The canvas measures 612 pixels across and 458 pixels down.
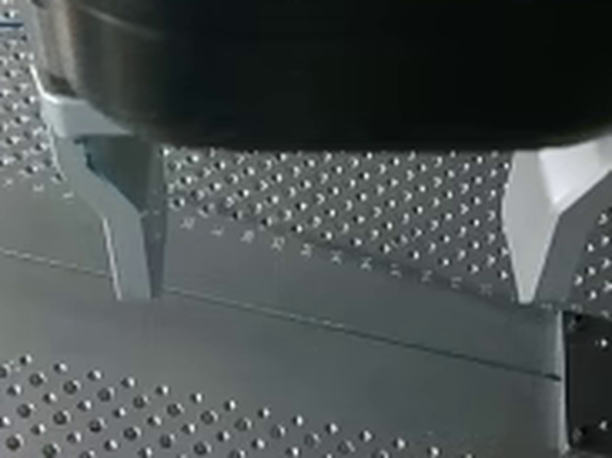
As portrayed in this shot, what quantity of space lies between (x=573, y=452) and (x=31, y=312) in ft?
1.078

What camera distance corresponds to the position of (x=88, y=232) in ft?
2.103

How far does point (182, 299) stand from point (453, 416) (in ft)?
0.581

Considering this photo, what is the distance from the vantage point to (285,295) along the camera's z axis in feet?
2.096

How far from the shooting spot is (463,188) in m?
0.724

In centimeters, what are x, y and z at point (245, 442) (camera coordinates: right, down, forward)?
(-3.4, 12.0, 57.1)

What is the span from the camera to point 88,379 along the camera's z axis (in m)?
0.578

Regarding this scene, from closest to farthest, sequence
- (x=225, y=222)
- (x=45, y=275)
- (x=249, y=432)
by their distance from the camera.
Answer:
(x=249, y=432)
(x=45, y=275)
(x=225, y=222)

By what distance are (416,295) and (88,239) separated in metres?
0.212

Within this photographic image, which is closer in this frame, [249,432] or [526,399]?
[249,432]

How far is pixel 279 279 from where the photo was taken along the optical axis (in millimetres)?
645

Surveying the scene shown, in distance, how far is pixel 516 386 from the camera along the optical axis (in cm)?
62.9

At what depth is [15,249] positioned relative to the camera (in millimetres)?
622

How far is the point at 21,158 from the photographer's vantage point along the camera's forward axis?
2.192 feet

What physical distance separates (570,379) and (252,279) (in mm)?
204

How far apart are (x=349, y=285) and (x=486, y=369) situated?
99mm

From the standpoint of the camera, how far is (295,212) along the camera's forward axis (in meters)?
0.683

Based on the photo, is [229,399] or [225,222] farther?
[225,222]

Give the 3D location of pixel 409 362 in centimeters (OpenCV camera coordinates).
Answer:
(6.3, 8.2, 62.5)

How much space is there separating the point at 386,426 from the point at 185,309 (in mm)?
139

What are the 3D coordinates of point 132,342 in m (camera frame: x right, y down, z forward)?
(-0.103, 0.067, 0.598)

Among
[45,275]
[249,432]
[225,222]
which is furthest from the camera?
[225,222]
